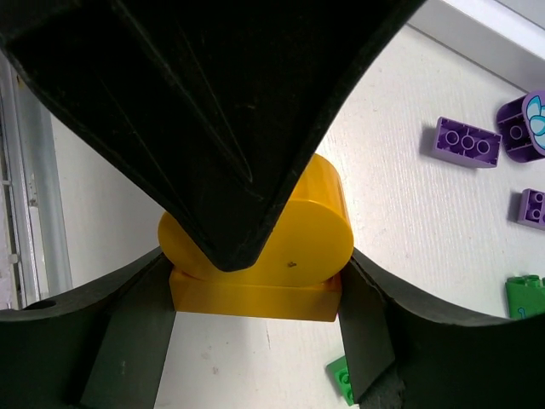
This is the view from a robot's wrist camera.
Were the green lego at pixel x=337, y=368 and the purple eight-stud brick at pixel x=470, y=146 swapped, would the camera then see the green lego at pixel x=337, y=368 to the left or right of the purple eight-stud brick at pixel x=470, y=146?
Right.
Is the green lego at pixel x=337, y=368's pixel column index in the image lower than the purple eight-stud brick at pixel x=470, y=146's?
Yes.
